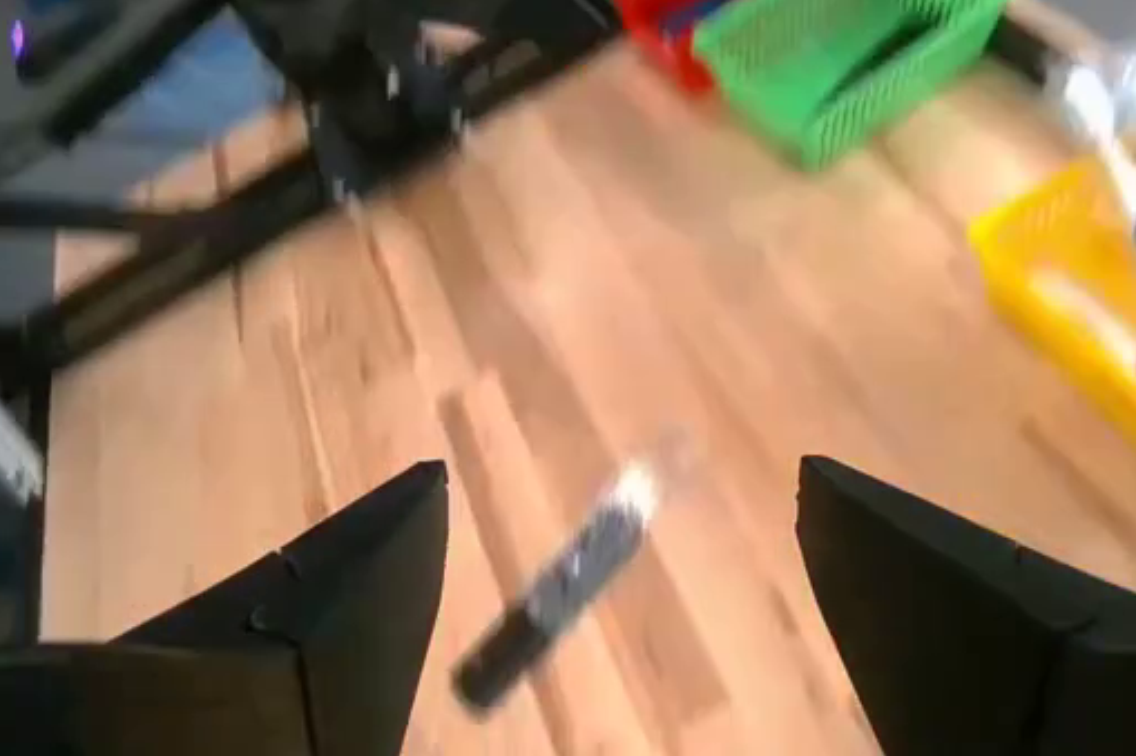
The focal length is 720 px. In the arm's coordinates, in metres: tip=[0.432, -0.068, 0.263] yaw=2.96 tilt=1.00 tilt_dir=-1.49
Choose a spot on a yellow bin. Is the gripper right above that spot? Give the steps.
Yellow bin: at (1054, 235)
Spot straight below the gripper: (815, 715)
Gap right in the image ~ 0.152 m
Gap up in the image ~ 0.201 m
Image right, in the arm's axes = (cos(yaw), sin(yaw)) = (cos(2.96), sin(2.96)) = (-0.984, 0.181)
Image up, in the arm's axes = (-sin(yaw), cos(yaw)) = (-0.181, -0.984)
Move = gap right * image right + gap up * image up = 0.152 * (-0.984, 0.181) + 0.201 * (-0.181, -0.984) = (-0.186, -0.170) m
Goal = tip + move = (0.432, -0.068) + (-0.186, -0.170) = (0.246, -0.238) m
Length of the move = sqrt((-0.186)**2 + (-0.170)**2) = 0.252 m
Lined up (within 0.02 m)? 0.252 >= 0.02, so no
